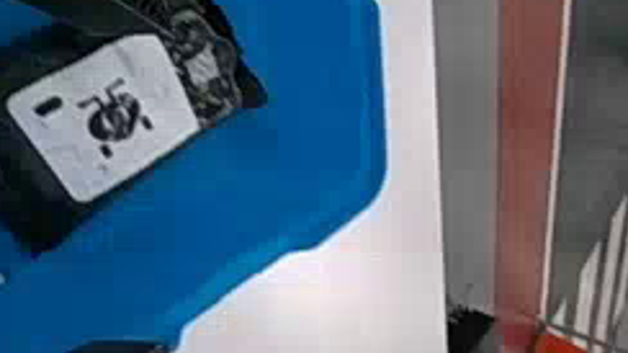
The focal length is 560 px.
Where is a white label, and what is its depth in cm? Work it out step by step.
Position in the image: (104, 117)
Edges: (41, 155), (176, 74)
Apparent size = sqrt((176 - 41)^2 + (155 - 74)^2) = 157 px
Actual size: about 6.7 cm
Depth = focal length * actual size / apparent size = 560 * 6.7 / 157 = 23.9 cm
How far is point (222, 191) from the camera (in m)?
0.322
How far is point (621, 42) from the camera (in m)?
4.304
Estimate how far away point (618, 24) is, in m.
4.086
